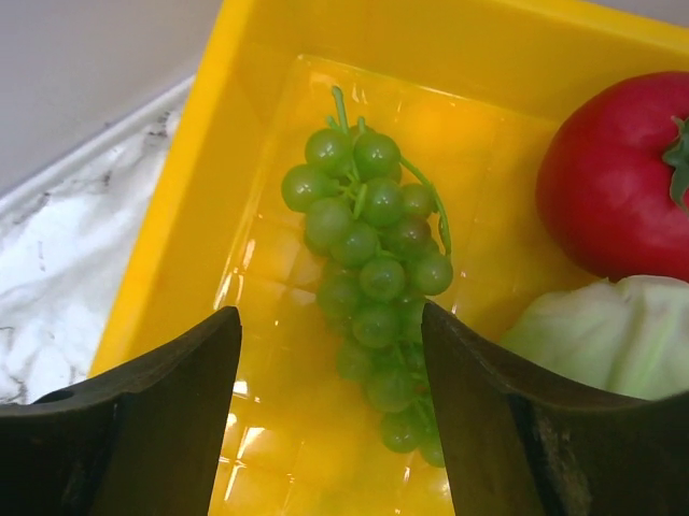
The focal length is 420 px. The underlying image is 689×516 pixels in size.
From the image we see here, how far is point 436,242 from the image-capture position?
0.183 m

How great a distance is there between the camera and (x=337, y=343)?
19.7 centimetres

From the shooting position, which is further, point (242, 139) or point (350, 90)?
point (350, 90)

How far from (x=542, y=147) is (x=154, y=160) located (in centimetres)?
19.5

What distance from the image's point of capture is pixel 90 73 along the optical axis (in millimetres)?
189

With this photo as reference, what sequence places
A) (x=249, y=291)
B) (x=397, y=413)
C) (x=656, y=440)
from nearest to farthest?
1. (x=656, y=440)
2. (x=397, y=413)
3. (x=249, y=291)

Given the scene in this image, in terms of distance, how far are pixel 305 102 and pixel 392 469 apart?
0.591 feet

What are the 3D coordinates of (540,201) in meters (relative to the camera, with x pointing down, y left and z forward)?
(-0.025, -0.082, 0.177)

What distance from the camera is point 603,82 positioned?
0.178 metres

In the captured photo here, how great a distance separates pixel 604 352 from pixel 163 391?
123mm

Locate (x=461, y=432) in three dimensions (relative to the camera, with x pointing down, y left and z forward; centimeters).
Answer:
(3.6, -2.4, 8.7)

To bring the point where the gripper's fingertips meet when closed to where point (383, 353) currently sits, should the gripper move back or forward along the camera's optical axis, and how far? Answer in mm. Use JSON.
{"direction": "forward", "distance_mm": 23}

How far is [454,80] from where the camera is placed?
20.5 cm

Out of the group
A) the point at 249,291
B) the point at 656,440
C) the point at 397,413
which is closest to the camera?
the point at 656,440

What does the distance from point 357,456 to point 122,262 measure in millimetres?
144

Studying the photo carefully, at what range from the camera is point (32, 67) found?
0.170 m

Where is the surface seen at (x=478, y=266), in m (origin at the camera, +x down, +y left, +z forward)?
(0.003, -0.063, 0.203)

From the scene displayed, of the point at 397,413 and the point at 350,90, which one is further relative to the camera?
the point at 350,90

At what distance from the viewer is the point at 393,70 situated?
0.210 m

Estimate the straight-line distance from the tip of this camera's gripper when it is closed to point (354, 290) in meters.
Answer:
0.022

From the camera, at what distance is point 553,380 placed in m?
0.081

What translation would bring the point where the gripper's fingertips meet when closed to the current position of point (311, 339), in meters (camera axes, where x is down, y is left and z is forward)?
(0.017, 0.011, 0.048)

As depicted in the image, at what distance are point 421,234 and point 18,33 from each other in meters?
0.170

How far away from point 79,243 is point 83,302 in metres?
0.029

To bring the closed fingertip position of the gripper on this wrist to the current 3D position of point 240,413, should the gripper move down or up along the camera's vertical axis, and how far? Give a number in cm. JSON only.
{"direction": "down", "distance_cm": 5.0}

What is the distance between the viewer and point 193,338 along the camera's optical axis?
0.111 metres

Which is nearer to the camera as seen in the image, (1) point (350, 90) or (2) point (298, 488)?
(2) point (298, 488)
